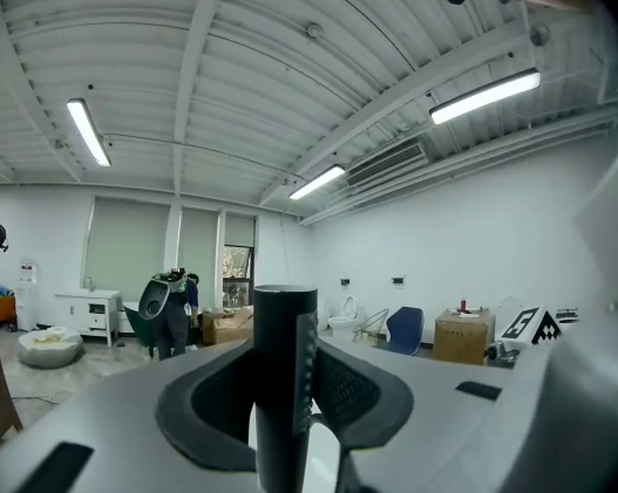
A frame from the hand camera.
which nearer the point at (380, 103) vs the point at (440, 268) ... the point at (380, 103)
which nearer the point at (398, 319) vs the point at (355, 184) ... the point at (398, 319)
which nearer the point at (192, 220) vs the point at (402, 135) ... the point at (402, 135)
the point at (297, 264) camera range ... 4.20 m
